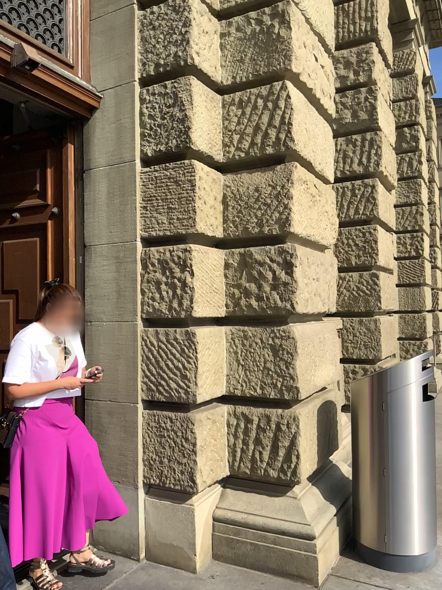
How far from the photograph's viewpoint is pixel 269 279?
3080mm

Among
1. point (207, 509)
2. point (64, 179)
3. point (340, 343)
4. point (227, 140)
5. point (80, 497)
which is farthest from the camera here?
point (340, 343)

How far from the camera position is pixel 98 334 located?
3230 millimetres

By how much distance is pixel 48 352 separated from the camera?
2637 millimetres

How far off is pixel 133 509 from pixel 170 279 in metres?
1.47

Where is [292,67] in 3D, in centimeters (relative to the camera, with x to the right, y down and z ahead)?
(47, -143, 317)

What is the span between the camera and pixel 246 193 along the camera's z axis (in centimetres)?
316

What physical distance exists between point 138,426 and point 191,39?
2394mm

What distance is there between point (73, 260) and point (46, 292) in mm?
686

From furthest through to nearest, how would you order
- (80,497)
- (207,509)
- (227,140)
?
(227,140)
(207,509)
(80,497)

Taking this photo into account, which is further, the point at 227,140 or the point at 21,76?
the point at 227,140

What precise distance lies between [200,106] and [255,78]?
431mm

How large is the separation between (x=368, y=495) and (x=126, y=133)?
2702mm

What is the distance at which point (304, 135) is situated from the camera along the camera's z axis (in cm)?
322

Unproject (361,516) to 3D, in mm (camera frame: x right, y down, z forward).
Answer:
(876, 1410, 3049)

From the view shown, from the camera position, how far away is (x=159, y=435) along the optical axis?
9.83 feet

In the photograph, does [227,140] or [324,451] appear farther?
[324,451]

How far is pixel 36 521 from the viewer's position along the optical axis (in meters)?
2.55

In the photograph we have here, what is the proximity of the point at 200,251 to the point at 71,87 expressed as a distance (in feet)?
4.29

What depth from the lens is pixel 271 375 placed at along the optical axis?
9.99ft

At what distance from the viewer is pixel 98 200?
129 inches

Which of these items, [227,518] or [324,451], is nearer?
[227,518]

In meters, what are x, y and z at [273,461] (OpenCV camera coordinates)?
(0.33, 1.05, 3.01)
